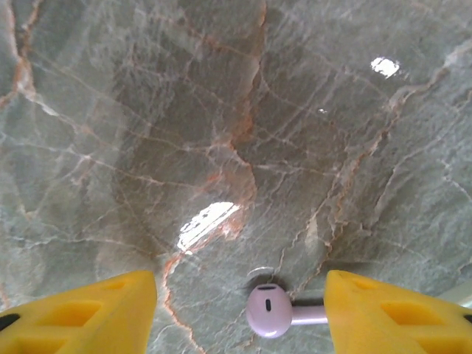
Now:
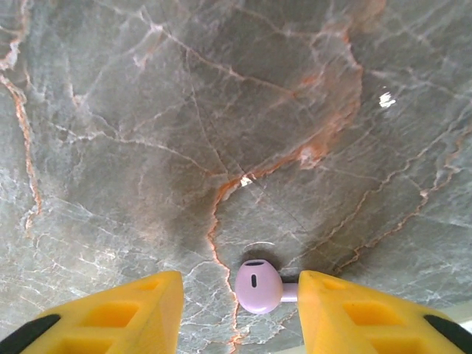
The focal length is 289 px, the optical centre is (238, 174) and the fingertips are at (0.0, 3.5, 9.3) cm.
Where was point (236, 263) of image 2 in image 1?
[195, 322]
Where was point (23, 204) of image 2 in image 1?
out of view
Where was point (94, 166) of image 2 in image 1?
[53, 264]
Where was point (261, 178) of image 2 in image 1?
[196, 252]
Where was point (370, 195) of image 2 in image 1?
[287, 251]
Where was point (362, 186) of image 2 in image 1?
[279, 246]
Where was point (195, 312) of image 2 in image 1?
out of view
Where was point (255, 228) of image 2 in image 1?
[203, 291]
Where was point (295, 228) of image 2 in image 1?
[236, 286]
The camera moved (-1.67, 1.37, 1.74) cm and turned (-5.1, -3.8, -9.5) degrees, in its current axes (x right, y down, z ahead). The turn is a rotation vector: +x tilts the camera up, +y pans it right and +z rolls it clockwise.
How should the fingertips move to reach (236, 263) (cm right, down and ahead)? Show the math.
In image 1: (195, 322)
Lens distortion: small
With the camera's turn undone = (195, 322) rotated by (5.1, 3.8, 9.5) degrees = (195, 283)
Parallax in x = 195 - 236 = -41 px
Pixels from centre = 195 - 238 = -43 px
Depth = (focal length * move right - pixels from centre * move ahead) / parallax = (289 * (-1.67) - (-43) * 1.74) / (-41) = (-482.63 - (-74.82)) / (-41) = -407.81 / (-41) = 9.9 cm
Right of the camera = (x - centre x) * depth / focal length = (236 - 238) * 9.9 / 289 = -0.1 cm
Down from the camera = (y - centre y) * depth / focal length = (263 - 174) * 9.9 / 289 = 3.0 cm
Offset = (right, down, depth) - fingertips = (-0.1, 3.0, 9.9) - (0.0, 3.5, 9.3) = (-0.1, -0.5, 0.6) cm
Between the fingers? maybe
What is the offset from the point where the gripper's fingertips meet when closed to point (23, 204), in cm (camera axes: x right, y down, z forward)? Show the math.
In image 1: out of view, so can't triangulate
Depth ~ 9.9 cm
Right of the camera = (x - centre x) * depth / focal length = (23 - 238) * 9.9 / 289 = -7.4 cm
Down from the camera = (y - centre y) * depth / focal length = (204 - 174) * 9.9 / 289 = 1.0 cm
Offset = (right, down, depth) - fingertips = (-7.4, 1.0, 9.9) - (0.0, 3.5, 9.3) = (-7.4, -2.5, 0.6) cm
Between the fingers? no
